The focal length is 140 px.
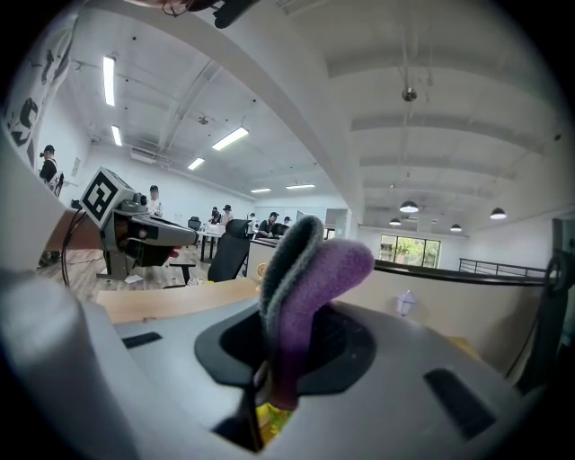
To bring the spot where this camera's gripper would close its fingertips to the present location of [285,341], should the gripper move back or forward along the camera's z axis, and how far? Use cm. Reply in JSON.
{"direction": "back", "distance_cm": 4.2}

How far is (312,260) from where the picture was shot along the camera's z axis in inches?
2.59

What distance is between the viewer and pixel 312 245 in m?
0.067

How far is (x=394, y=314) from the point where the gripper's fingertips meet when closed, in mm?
604

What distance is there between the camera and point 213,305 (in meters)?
0.453

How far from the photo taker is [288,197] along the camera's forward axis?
5.784m

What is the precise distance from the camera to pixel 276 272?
7.0 centimetres

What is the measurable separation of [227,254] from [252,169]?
16.069 feet

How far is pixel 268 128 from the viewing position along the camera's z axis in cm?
299.0

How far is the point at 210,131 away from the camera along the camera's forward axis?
3.060 m

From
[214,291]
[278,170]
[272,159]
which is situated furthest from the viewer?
[278,170]

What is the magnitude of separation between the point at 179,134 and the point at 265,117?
283.3 centimetres

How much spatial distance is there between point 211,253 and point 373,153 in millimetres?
5393

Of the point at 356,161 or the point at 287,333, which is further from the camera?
the point at 356,161

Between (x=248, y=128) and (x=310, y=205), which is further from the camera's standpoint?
(x=310, y=205)

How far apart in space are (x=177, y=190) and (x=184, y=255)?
2866mm

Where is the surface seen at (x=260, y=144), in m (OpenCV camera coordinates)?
(-0.771, -2.481, 3.614)

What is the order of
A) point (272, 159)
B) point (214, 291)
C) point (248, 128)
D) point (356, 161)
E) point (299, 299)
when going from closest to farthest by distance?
point (299, 299) < point (214, 291) < point (248, 128) < point (356, 161) < point (272, 159)

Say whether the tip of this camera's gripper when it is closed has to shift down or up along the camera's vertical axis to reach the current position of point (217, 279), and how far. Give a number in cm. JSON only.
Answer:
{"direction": "down", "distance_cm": 39.5}

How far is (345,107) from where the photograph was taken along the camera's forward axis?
206.3cm

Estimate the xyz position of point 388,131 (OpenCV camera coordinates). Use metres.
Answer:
(2.286, -2.161, 2.231)

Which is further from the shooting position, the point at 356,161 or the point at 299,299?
the point at 356,161

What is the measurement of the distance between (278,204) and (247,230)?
183.32 inches

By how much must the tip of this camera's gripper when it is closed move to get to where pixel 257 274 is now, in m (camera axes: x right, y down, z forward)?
(-0.181, 0.246, 0.718)

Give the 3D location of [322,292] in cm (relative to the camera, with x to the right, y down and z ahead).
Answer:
(1.8, 3.2, 6.2)

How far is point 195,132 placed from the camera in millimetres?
3028

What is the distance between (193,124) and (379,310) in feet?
15.857
